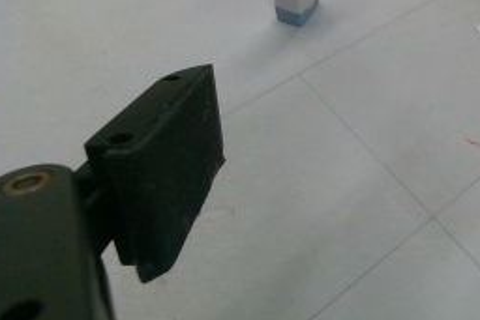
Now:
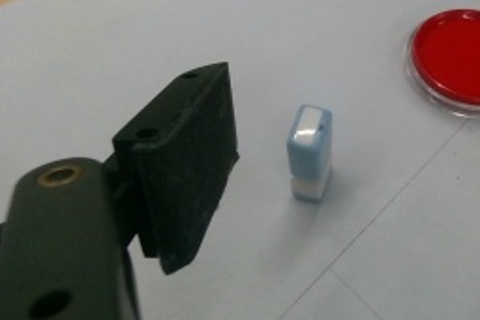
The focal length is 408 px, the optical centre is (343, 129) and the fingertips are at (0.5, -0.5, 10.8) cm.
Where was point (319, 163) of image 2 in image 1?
out of view
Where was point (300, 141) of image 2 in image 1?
out of view
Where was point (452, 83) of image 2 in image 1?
out of view
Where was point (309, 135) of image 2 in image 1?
out of view
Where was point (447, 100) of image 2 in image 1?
out of view
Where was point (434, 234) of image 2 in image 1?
[409, 63]
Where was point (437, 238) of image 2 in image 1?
[413, 67]
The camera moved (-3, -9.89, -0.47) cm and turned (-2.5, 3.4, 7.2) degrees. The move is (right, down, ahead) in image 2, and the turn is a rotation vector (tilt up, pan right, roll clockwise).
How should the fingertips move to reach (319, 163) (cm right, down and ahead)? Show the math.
Match in image 1: out of view, so can't triangulate
Estimated depth ≈ 17.8 cm
Right of the camera = (x − centre x) × depth ÷ focal length = (319 − 343) × 17.8 ÷ 408 = -1.0 cm
Down from the camera = (y − centre y) × depth ÷ focal length = (163 − 129) × 17.8 ÷ 408 = 1.5 cm
Offset = (right, down, depth) − fingertips = (-1.0, 1.5, 17.8) − (0.5, -0.5, 10.8) = (-1.5, 2.0, 7.0) cm
Between the fingers? no
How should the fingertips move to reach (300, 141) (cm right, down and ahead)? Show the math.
Match in image 1: out of view, so can't triangulate
Estimated depth ≈ 16.9 cm
Right of the camera = (x − centre x) × depth ÷ focal length = (300 − 343) × 16.9 ÷ 408 = -1.8 cm
Down from the camera = (y − centre y) × depth ÷ focal length = (141 − 129) × 16.9 ÷ 408 = 0.5 cm
Offset = (right, down, depth) − fingertips = (-1.8, 0.5, 16.9) − (0.5, -0.5, 10.8) = (-2.3, 1.0, 6.1) cm
Between the fingers? no
